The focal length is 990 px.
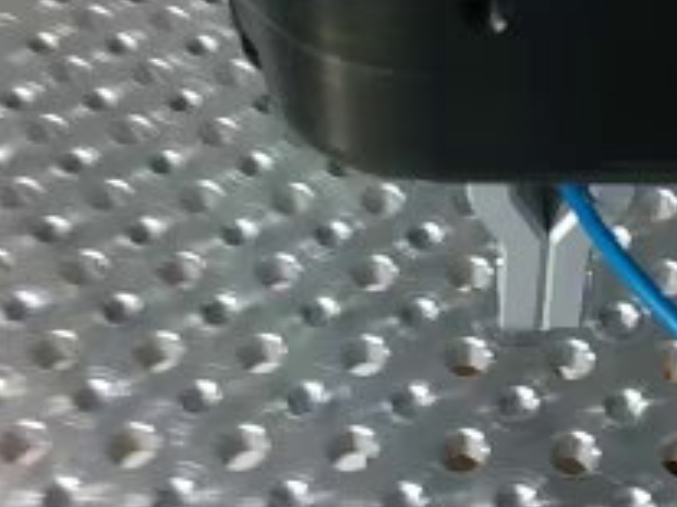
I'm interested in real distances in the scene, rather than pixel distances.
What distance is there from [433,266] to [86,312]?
0.231ft

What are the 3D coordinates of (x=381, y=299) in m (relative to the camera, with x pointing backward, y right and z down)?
(-0.202, 0.009, 0.009)

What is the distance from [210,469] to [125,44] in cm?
12.5

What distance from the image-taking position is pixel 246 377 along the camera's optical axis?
0.195m

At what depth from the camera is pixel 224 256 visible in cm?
21.4

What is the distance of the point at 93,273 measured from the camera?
0.215 metres

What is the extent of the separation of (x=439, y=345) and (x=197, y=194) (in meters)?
0.068

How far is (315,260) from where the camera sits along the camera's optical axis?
21.1 centimetres

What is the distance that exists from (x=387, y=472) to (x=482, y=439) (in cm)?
1.8

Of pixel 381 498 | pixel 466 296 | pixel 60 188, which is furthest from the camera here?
pixel 60 188

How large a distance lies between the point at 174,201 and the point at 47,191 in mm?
29

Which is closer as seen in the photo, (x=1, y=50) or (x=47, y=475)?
(x=47, y=475)

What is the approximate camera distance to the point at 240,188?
0.226 meters

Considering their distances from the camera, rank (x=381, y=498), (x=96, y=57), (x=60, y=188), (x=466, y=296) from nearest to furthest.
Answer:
(x=381, y=498) → (x=466, y=296) → (x=60, y=188) → (x=96, y=57)

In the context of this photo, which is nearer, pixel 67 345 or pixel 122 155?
pixel 67 345

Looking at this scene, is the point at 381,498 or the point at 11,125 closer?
the point at 381,498

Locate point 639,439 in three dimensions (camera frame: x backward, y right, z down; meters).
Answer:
(-0.176, 0.055, 0.034)

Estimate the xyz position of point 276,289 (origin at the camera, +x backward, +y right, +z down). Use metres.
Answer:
(-0.207, -0.013, 0.007)

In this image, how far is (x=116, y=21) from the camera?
0.872 feet

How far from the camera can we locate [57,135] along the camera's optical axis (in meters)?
0.242

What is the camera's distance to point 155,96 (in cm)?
24.7

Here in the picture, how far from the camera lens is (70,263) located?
21.8 centimetres
